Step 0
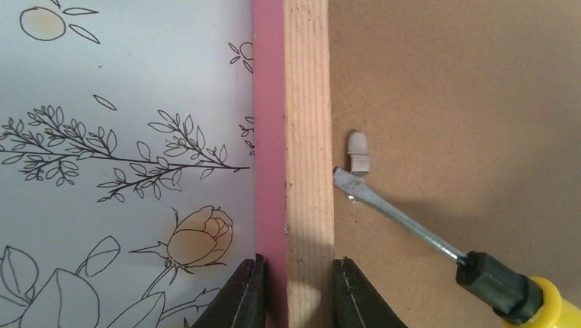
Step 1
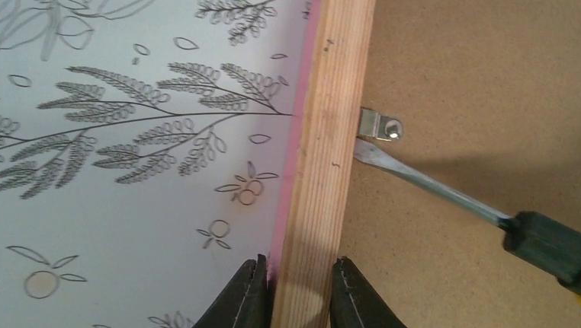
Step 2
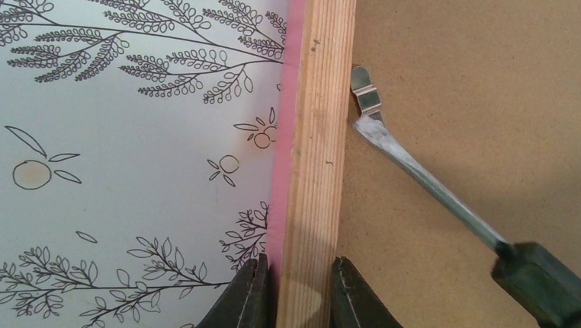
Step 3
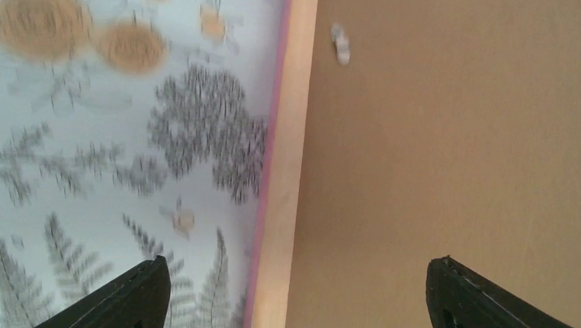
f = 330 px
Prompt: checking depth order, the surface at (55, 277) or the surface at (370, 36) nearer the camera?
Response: The surface at (55, 277)

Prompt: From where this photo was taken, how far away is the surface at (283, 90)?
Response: 18.1 cm

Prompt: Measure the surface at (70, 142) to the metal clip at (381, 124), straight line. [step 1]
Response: 9.2 cm

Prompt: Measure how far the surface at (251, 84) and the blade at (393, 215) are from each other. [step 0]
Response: 6.6 cm

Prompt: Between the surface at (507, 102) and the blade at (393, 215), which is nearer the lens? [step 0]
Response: The blade at (393, 215)

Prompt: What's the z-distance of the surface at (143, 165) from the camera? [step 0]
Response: 8.6 cm

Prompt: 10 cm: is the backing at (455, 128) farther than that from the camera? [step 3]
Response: Yes

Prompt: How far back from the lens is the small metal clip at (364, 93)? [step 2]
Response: 10.3 cm

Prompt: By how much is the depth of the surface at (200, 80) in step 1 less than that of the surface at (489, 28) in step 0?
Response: 4.9 cm

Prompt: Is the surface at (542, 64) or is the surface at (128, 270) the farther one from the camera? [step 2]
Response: The surface at (542, 64)

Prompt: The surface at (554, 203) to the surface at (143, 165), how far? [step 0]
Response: 19.9 cm

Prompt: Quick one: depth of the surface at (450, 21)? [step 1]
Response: 11.0 cm

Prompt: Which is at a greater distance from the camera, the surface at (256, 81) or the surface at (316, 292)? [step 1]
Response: The surface at (256, 81)

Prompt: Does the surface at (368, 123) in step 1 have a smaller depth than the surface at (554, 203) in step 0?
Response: Yes

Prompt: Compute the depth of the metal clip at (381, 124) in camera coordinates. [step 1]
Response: 10.0 cm

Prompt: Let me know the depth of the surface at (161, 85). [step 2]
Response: 9.6 cm

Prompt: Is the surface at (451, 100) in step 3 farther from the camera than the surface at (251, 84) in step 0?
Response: Yes

